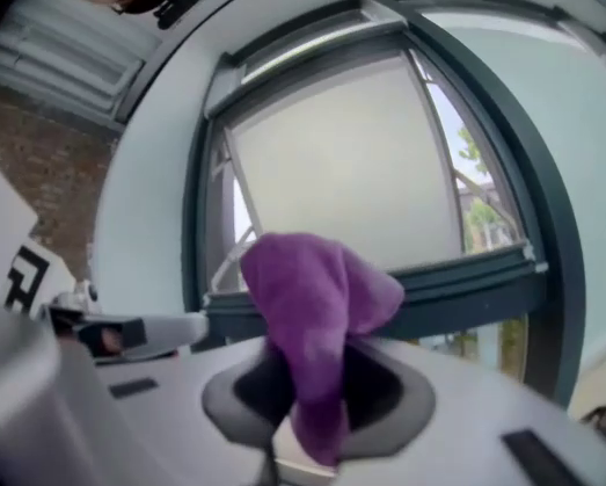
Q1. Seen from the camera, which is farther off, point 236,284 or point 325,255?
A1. point 236,284

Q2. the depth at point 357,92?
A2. 0.481 m

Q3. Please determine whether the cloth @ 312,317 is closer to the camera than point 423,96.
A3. yes

